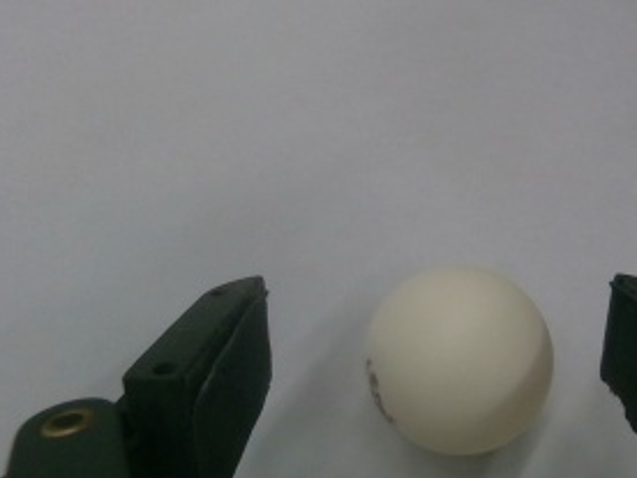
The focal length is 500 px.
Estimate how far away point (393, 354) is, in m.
0.10
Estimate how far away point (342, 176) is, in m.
0.17
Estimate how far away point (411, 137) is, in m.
0.19
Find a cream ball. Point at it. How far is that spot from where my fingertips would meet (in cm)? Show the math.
Where the fingertips would meet: at (430, 310), depth: about 11.4 cm
Cream ball: at (460, 359), depth: about 9.4 cm
Forward = object depth - fingertip depth = 9.4 - 11.4 = -2.0 cm
Right of the fingertips: about 0.4 cm
Down from the fingertips: about 0.8 cm
Total distance = sqrt(forward^2 + right^2 + down^2) = sqrt((-2.0)^2 + 0.4^2 + 0.8^2) = 2.2 cm
